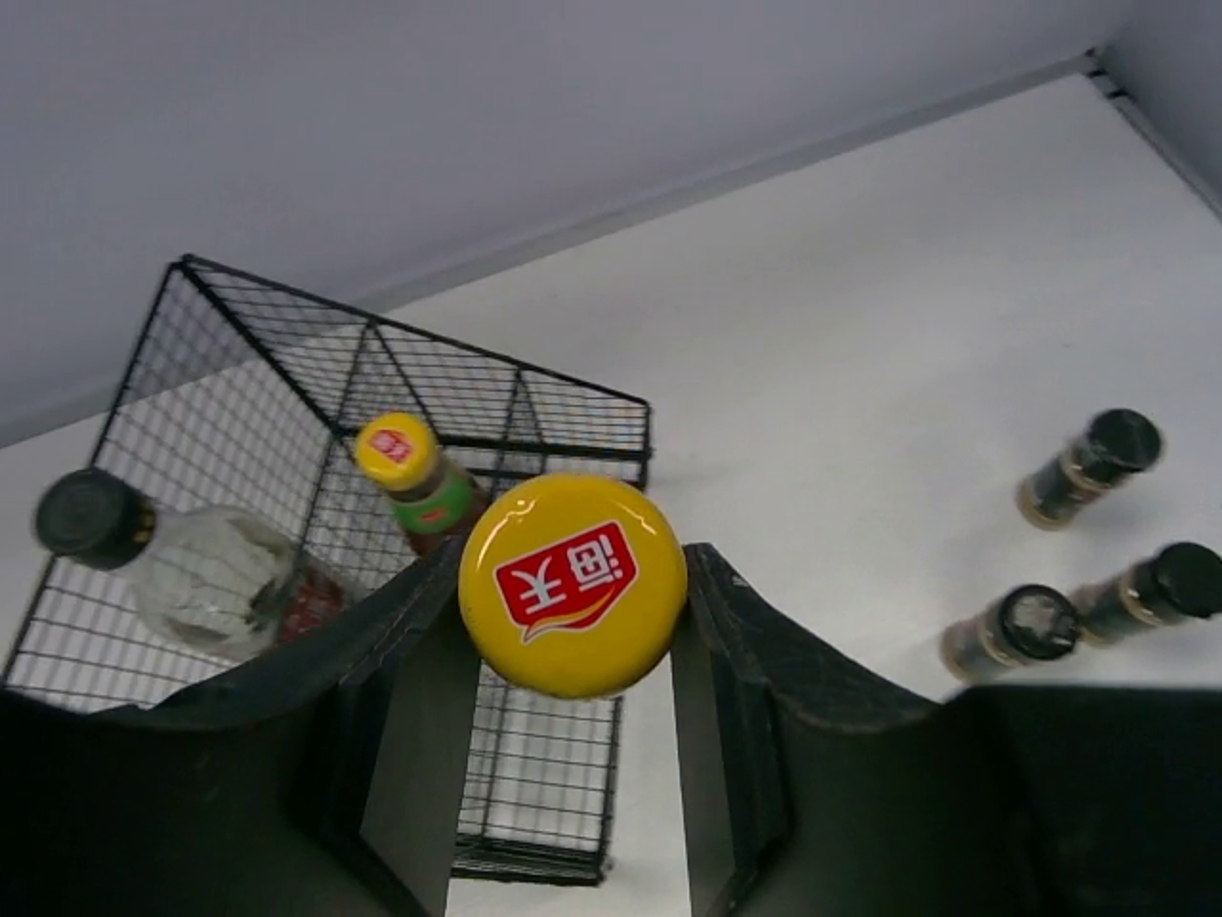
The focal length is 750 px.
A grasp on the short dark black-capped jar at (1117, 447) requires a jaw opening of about 3.8cm.
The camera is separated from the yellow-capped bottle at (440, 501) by 35.0cm.
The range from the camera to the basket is 57.7cm.
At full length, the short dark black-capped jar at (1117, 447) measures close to 10.3cm.
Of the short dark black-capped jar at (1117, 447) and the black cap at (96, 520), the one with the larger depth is the short dark black-capped jar.
